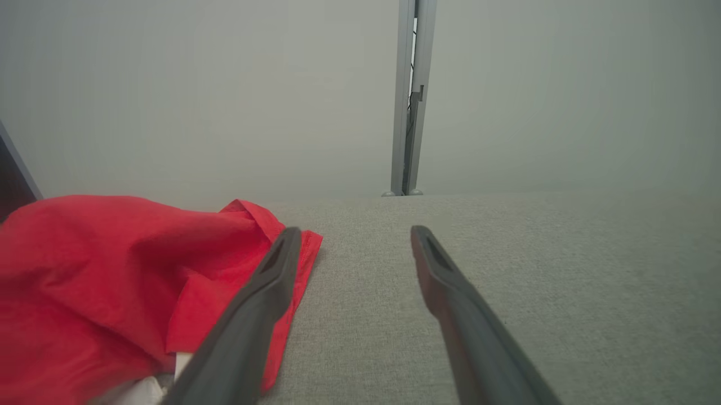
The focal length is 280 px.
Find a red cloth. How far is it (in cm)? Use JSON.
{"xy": [126, 269], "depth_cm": 16.2}
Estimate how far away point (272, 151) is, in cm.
67.9
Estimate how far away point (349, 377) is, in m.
0.186
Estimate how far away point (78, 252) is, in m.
0.157
